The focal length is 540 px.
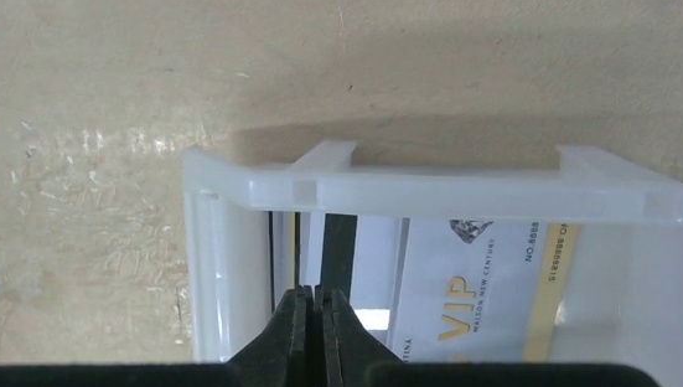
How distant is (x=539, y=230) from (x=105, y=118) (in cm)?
18.7

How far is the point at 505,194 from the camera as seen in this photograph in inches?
6.30

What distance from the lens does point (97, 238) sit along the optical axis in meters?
0.244

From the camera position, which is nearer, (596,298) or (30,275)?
(596,298)

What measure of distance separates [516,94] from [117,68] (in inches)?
6.51

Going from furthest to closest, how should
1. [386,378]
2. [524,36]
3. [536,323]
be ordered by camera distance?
[536,323], [524,36], [386,378]

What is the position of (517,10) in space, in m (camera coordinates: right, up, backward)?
(0.066, 0.069, -0.203)

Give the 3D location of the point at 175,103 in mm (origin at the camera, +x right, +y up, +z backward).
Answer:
(-71, 38, -226)

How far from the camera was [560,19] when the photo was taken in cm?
20.2

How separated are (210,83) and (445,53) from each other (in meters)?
0.097

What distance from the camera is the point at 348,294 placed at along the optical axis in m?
0.225

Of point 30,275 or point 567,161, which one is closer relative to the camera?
point 567,161

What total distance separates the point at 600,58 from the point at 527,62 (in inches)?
1.05

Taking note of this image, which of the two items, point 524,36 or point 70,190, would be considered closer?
point 524,36

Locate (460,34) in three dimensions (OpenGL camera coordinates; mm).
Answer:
(46, 61, -207)

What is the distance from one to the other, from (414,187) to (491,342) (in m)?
0.104

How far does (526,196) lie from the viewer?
0.160 metres

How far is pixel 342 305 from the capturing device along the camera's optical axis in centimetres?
12.5

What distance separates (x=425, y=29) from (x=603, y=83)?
70 mm

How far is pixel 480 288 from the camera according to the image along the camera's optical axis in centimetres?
22.1

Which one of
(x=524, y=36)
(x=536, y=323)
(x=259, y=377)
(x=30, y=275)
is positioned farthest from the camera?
(x=30, y=275)

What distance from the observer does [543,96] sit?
0.209 metres

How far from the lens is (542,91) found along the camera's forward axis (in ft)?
0.684
